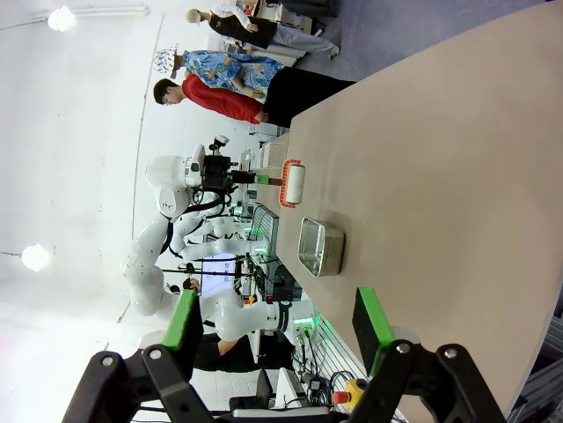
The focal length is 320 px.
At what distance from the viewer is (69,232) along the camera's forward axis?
147.61 inches

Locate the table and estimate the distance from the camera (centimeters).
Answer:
[441,159], 43.0 centimeters

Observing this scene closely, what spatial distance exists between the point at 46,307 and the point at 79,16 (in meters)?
4.317

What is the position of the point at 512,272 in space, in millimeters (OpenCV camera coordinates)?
(257, 64, 289)

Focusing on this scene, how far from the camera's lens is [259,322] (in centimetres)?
116.6

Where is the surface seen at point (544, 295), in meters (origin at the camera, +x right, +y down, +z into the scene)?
(0.268, 0.082, 0.241)

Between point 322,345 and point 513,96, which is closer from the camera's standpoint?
point 513,96

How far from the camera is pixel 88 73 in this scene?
3.547 metres

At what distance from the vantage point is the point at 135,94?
3.768m

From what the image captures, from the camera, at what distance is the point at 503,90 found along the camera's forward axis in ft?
1.011

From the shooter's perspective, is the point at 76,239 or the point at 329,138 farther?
the point at 76,239

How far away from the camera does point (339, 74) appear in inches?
120.66

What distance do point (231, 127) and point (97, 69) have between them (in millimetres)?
2170

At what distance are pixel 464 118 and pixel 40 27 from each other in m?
5.678

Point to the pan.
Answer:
[321,246]

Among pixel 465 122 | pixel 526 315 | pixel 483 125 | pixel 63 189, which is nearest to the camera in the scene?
pixel 526 315

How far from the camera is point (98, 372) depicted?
79 millimetres

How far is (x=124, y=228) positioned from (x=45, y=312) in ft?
5.789

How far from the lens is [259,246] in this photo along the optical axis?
7.767 feet
